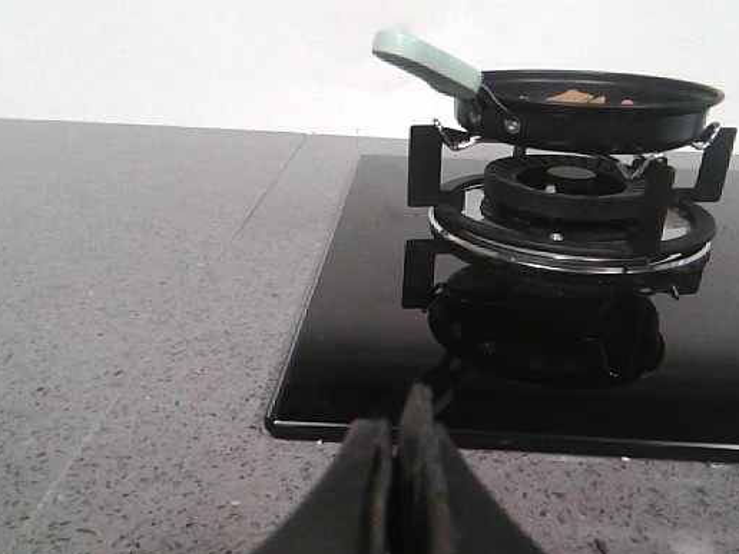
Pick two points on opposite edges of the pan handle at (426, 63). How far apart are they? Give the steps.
Actual size ≈ 6.0 cm
Endpoints: (374, 36), (478, 90)
Size in the image = √((478 − 374)² + (90 − 36)²) = 117 px
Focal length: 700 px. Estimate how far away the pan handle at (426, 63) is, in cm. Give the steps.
Depth = focal length × actual size ÷ size in the image = 700 × 6.0 ÷ 117 = 35.9 cm
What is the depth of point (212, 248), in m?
0.41
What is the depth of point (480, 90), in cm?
37.1
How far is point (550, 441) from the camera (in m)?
0.25
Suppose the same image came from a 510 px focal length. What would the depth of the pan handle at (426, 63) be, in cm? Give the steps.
Depth = focal length × actual size ÷ size in the image = 510 × 6.0 ÷ 117 = 26.2 cm
